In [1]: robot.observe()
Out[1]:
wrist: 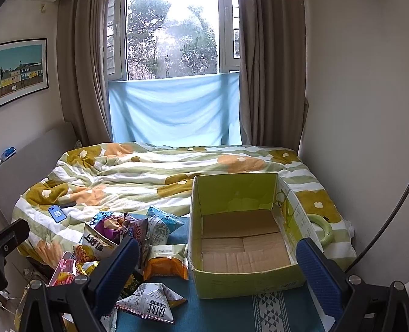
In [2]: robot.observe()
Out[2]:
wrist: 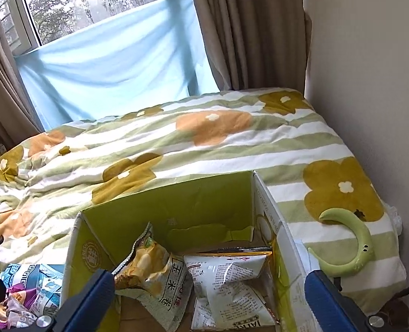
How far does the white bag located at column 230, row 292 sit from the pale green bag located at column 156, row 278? about 8.9 centimeters
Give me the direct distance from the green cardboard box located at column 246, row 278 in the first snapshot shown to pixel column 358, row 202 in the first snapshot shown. about 83.3 centimeters
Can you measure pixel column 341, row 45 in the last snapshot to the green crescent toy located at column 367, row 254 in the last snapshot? about 81.4 centimeters
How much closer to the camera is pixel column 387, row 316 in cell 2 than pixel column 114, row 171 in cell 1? 74.5 centimeters
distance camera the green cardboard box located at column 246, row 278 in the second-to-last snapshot about 25.2 centimeters
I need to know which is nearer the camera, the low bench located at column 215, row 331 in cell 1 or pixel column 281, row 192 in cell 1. the low bench located at column 215, row 331 in cell 1
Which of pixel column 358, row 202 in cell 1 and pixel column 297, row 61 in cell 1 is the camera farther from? pixel column 297, row 61 in cell 1
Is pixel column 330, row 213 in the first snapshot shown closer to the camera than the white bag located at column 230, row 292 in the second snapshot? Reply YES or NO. NO
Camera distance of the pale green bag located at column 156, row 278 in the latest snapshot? about 23.5 centimeters
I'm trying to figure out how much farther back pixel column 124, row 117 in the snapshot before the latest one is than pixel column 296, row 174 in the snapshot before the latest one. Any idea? about 60.1 centimeters
